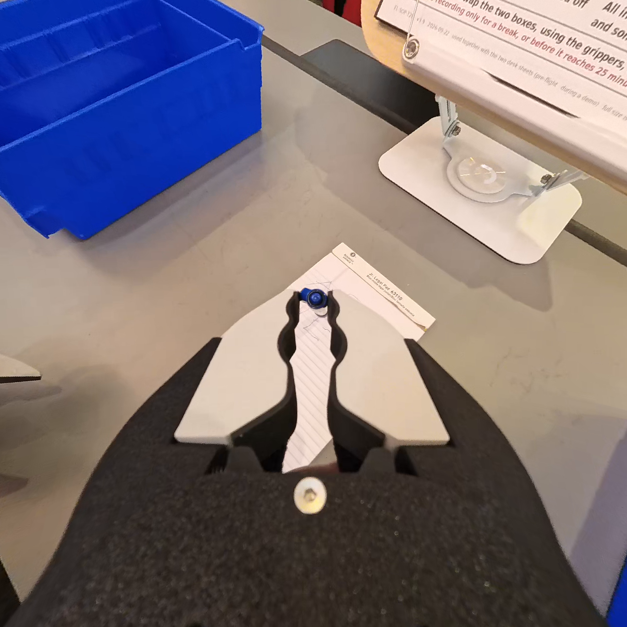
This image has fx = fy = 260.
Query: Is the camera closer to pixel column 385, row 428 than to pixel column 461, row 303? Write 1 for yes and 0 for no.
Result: 1
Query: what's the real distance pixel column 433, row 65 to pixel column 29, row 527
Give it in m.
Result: The straight-line distance between pixel column 433, row 65 and pixel column 29, row 527 is 0.452 meters.
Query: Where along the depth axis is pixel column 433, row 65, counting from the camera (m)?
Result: Seen from the camera, pixel column 433, row 65 lies at a depth of 0.202 meters.
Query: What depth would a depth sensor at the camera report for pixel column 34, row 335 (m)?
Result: The camera is separated from pixel column 34, row 335 by 0.241 meters.
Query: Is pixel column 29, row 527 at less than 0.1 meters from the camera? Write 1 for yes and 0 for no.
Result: 0
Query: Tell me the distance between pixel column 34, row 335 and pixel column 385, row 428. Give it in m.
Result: The 3D distance between pixel column 34, row 335 and pixel column 385, row 428 comes to 0.324 meters.
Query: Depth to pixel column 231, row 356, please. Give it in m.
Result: From the viewpoint of this photo, pixel column 231, row 356 is 0.086 meters away.
